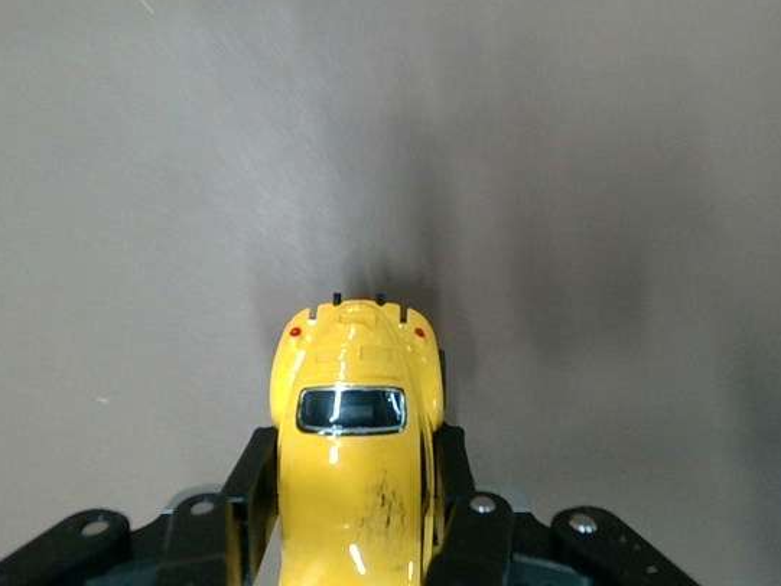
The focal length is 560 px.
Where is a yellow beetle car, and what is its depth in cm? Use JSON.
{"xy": [355, 394], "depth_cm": 13.0}
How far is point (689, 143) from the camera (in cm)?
19.0
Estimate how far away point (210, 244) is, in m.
0.20
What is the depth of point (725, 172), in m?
0.19
